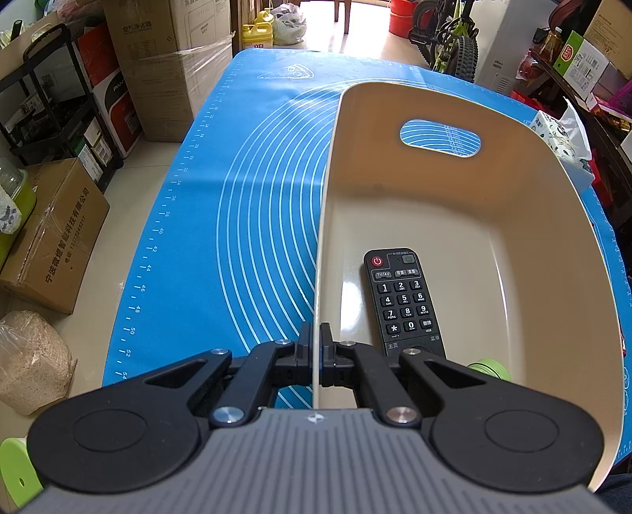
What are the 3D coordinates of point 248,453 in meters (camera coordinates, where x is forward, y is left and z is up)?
(0.047, 0.013, -0.038)

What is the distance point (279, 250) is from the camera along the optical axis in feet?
0.837

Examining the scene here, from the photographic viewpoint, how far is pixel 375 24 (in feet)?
5.616

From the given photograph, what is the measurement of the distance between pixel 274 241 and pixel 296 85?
0.268 meters

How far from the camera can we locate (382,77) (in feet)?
1.363

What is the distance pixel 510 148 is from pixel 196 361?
0.963 feet

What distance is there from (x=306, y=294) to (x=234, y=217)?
0.332ft

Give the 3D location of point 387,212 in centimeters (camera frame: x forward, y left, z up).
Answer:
(27.8, -6.8, 4.5)

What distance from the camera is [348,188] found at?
27.5 centimetres

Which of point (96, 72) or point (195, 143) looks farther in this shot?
point (96, 72)

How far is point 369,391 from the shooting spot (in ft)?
0.232

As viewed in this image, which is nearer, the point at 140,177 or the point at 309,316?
the point at 309,316

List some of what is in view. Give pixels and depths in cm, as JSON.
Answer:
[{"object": "beige plastic bin", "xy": [533, 206], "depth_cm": 21.8}]

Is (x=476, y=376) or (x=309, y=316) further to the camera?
(x=309, y=316)

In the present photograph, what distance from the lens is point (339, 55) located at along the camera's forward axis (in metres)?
0.443

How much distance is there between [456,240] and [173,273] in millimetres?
267

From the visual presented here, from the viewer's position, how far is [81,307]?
635 millimetres

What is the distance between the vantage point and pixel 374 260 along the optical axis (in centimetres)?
23.6
